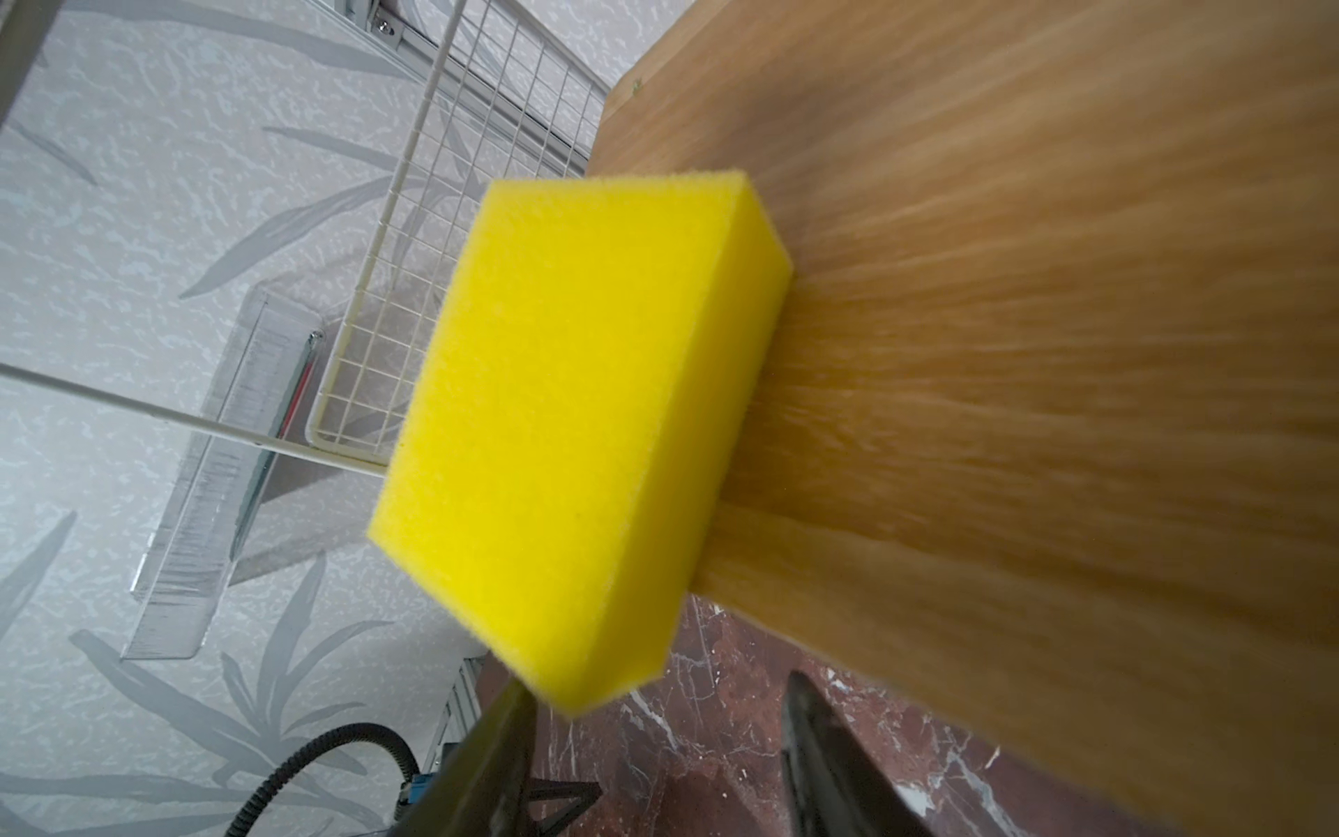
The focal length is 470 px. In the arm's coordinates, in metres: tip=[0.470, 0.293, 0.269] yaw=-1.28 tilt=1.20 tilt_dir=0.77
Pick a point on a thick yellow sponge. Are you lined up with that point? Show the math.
Thick yellow sponge: pixel (597, 350)
Going straight down, the gripper lands at: (646, 691)
Offset right in the image ~ 0.022 m (as if seen from straight overhead; perspective puts the point's pixel left of the landing spot)
Offset up in the image ~ 0.052 m
Image right, in the arm's axes = (cos(yaw), sin(yaw)) = (cos(-1.28), sin(-1.28)) = (0.287, -0.958)
Image up, in the arm's axes = (-sin(yaw), cos(yaw)) = (0.958, 0.287)
Move = offset right * image right + offset up * image up = 0.022 * (0.287, -0.958) + 0.052 * (0.958, 0.287) = (0.056, -0.006) m
New position = tip + move = (0.470, 0.293) + (0.056, -0.006) = (0.526, 0.287) m
Distance to move = sqrt(0.056**2 + (-0.006)**2) = 0.056 m
Lined up (within 0.02 m)? 0.056 >= 0.02, so no
